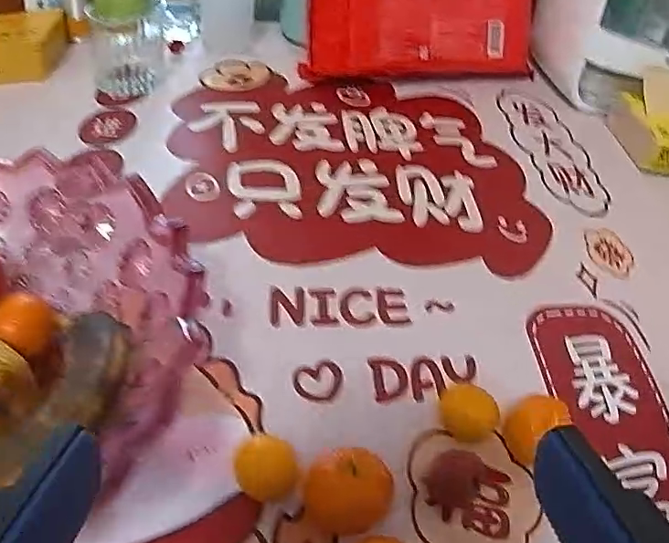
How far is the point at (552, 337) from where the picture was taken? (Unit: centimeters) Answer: The point at (552, 337) sits about 37.5 cm away.
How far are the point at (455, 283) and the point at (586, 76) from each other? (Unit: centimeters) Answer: Just about 37.1 cm.
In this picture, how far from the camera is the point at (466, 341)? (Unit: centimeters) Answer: That's 36.3 cm.
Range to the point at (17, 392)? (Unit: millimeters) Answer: About 240 mm.
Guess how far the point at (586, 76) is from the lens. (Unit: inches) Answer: Roughly 23.2 in from the viewpoint.
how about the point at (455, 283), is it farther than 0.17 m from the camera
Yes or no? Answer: Yes.
